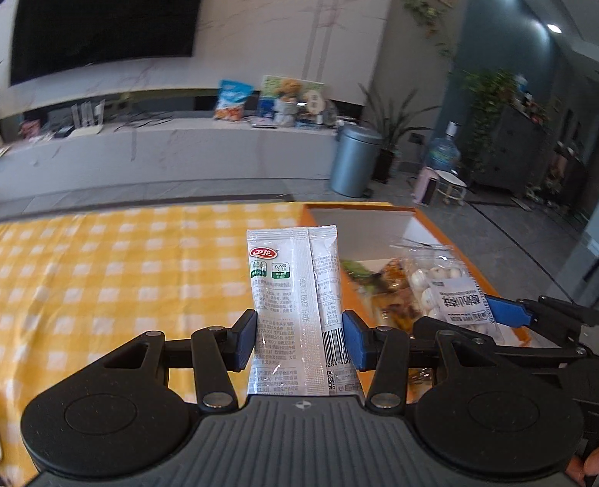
Please tell me the depth of the spot at (x=183, y=42) as seen from the camera.
A. 111.2cm B. 73.5cm
A
Let me know the depth of the spot at (x=242, y=36).
A. 126.7cm B. 207.8cm C. 77.2cm
A
Tell me how far it is between the spot at (x=136, y=91) and the spot at (x=238, y=33).
A. 32.7cm B. 8.3cm C. 65.0cm D. 16.4cm
C
In terms of distance from the camera, does the spot at (x=238, y=33) exceed the spot at (x=79, y=292)?
A. Yes B. No
A
Roughly how far is the spot at (x=470, y=343) from the spot at (x=183, y=42) in the actual scene?
A. 114.4cm B. 81.0cm C. 228.6cm D. 161.7cm
D
How much distance lies between the spot at (x=79, y=292) and the spot at (x=92, y=166), point to point?
A. 187.5cm B. 124.5cm C. 282.4cm
B
distance from camera to the spot at (x=136, y=91)?
A. 398.5cm B. 223.6cm C. 125.4cm D. 710.5cm
C
How far off is the spot at (x=92, y=166) from whoever took this picture?
A. 430.4cm B. 117.4cm C. 224.7cm
B
